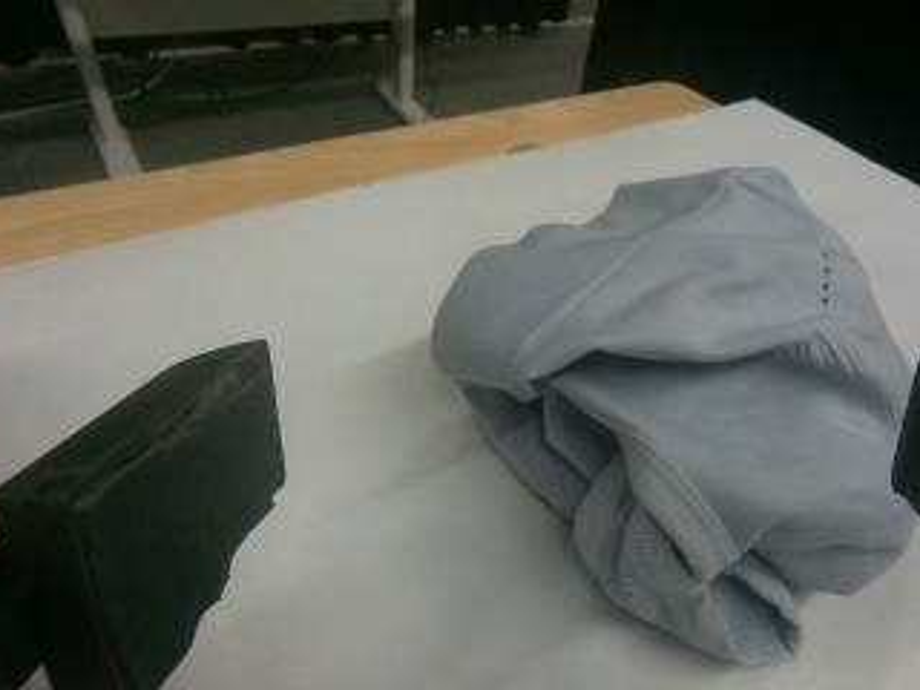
the grey-blue ribbed cloth, width
Report lengths in millimetres.
138

Checking: how far is the grey-blue ribbed cloth from my camera right now in millimetres?
181

